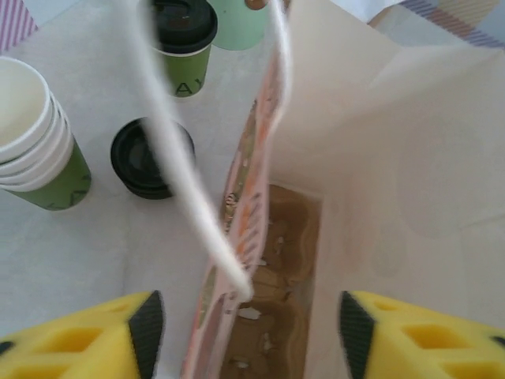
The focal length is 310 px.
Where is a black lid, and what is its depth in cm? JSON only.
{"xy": [134, 165], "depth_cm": 34.4}
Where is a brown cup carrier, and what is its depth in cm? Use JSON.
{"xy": [267, 347], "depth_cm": 31.8}
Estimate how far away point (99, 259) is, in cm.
33.5
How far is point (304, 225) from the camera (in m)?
0.374
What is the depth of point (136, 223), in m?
0.355
